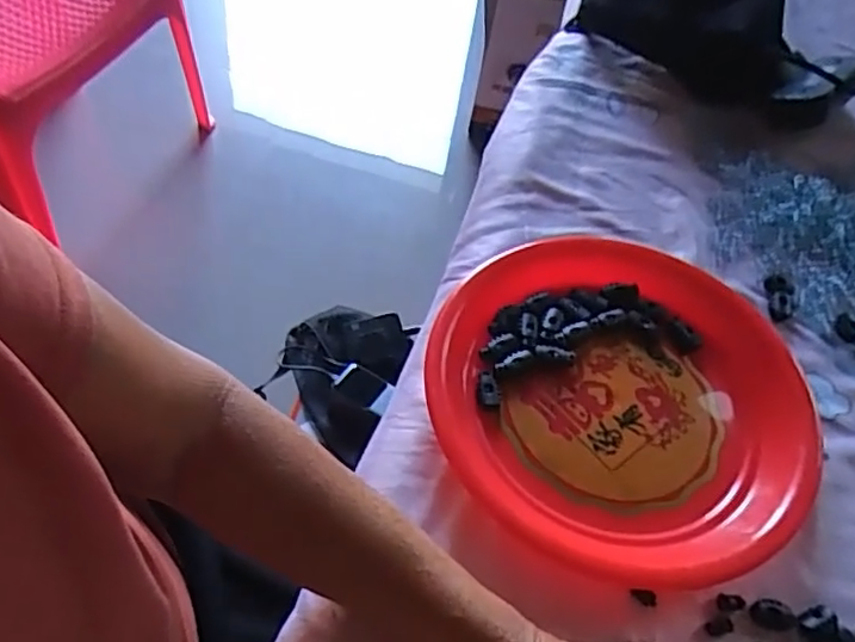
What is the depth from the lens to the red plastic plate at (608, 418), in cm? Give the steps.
Edges: (428, 411), (818, 411)
Physical size across the view ≈ 27.2 cm
Size in the image = 818 − 428 = 390 px
Focal length ≈ 710 px
Distance from the camera = focal length × physical size / size in the image = 710 × 27.2 / 390 = 49.5 cm
